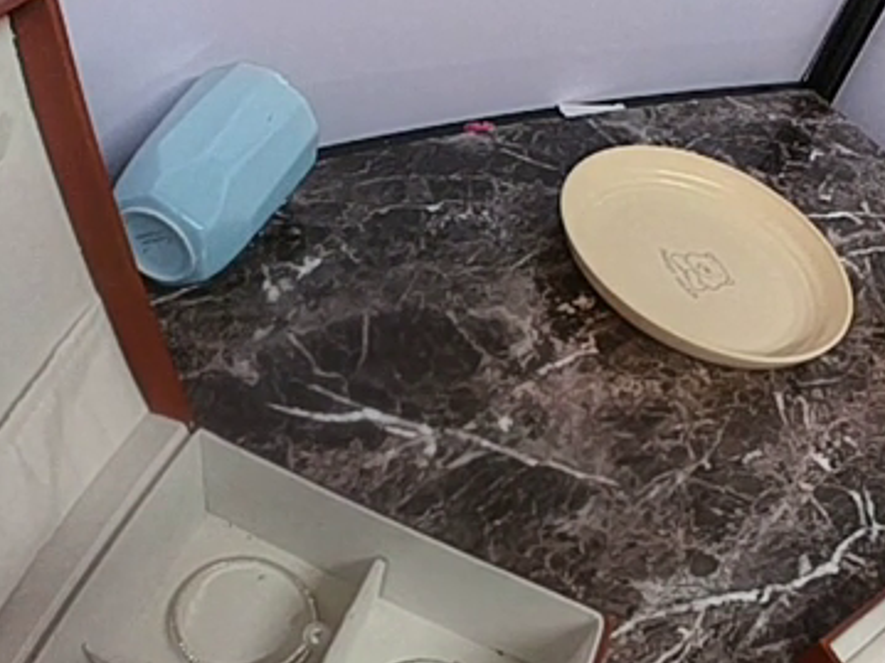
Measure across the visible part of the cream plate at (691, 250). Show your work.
Actual size: about 19.8 cm
Opposite edges: (562, 187), (846, 329)
Size in pixels = sqrt((846 - 562)^2 + (329 - 187)^2) = 318 px
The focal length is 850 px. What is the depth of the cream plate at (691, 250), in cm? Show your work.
Distance = focal length * actual size / size in pixels = 850 * 19.8 / 318 = 52.9 cm
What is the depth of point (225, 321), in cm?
40.7
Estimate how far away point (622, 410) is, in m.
0.444
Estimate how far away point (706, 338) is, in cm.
49.0
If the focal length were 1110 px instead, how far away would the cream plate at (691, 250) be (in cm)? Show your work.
Distance = focal length * actual size / size in pixels = 1110 * 19.8 / 318 = 69.1 cm
